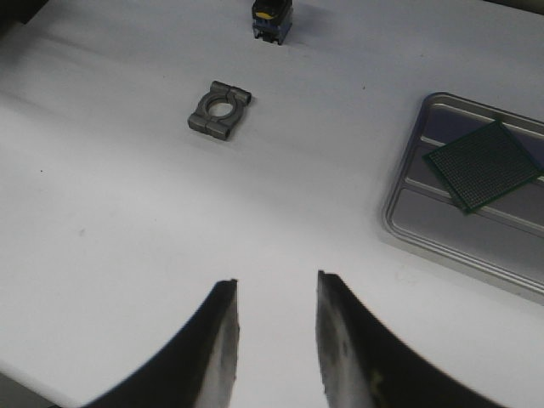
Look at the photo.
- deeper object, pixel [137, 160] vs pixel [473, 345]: pixel [137, 160]
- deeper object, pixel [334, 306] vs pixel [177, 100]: pixel [177, 100]
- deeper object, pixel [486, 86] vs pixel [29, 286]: pixel [486, 86]
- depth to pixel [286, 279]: 0.32 metres
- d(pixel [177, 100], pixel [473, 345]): 0.32 metres
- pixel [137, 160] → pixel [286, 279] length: 0.17 metres
